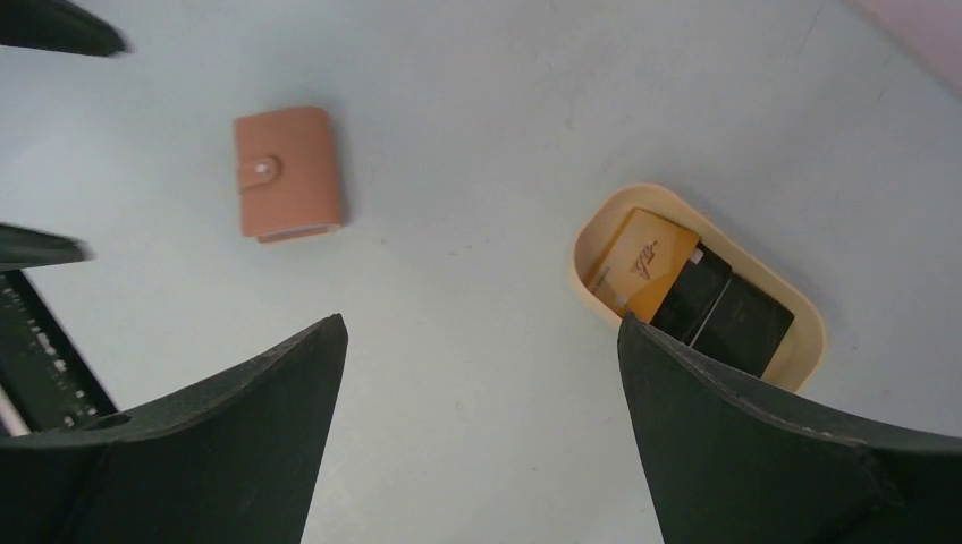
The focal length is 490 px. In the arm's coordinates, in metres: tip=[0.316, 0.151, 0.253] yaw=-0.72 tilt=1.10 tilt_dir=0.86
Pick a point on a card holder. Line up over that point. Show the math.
Card holder: at (288, 186)
Where the gripper would land: (488, 357)
Gap right in the image ≈ -0.159 m
Gap up in the image ≈ 0.133 m
Image right, in the arm's axes = (cos(yaw), sin(yaw)) = (cos(-0.72), sin(-0.72)) = (0.752, -0.659)
Image up, in the arm's axes = (-sin(yaw), cos(yaw)) = (0.659, 0.752)
Move = gap right × image right + gap up × image up = -0.159 × (0.752, -0.659) + 0.133 × (0.659, 0.752) = (-0.032, 0.205) m
Goal = tip + move = (0.316, 0.151) + (-0.032, 0.205) = (0.284, 0.356) m
Length of the move = √((-0.032)² + 0.205²) = 0.207 m
Lined up before the move (within 0.02 m)? 0.207 ≥ 0.02, so no
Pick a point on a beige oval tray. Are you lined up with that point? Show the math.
Beige oval tray: at (796, 359)
Where the gripper would land: (488, 357)
Gap right in the image ≈ 0.225 m
Gap up in the image ≈ -0.003 m
Image right, in the arm's axes = (cos(yaw), sin(yaw)) = (cos(-0.72), sin(-0.72)) = (0.752, -0.659)
Image up, in the arm's axes = (-sin(yaw), cos(yaw)) = (0.659, 0.752)
Move = gap right × image right + gap up × image up = 0.225 × (0.752, -0.659) + (-0.003) × (0.659, 0.752) = (0.167, -0.151) m
Goal = tip + move = (0.316, 0.151) + (0.167, -0.151) = (0.483, 0.000) m
Length of the move = √(0.167² + (-0.151)²) = 0.225 m
Lined up (within 0.02 m)? 0.225 ≥ 0.02, so no
